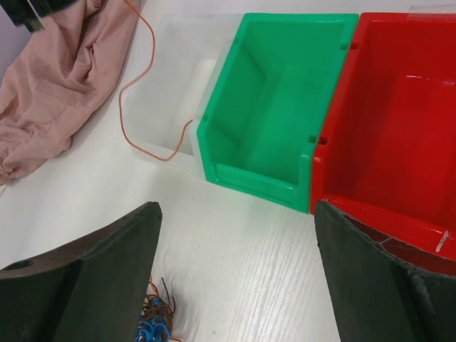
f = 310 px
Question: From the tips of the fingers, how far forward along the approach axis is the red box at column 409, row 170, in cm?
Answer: Around 10.1 cm forward.

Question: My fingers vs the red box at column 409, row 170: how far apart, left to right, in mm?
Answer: 162 mm to the right or so.

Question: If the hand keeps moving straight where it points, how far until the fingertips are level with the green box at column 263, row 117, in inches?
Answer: Estimated 8.0 in.

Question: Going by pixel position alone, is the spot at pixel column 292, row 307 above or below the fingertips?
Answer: The spot at pixel column 292, row 307 appears below the fingertips in the picture.

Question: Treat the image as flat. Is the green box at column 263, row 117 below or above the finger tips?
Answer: In the image, the green box at column 263, row 117 is above the finger tips.

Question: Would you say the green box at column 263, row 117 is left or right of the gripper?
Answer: Right, as far as I can tell.

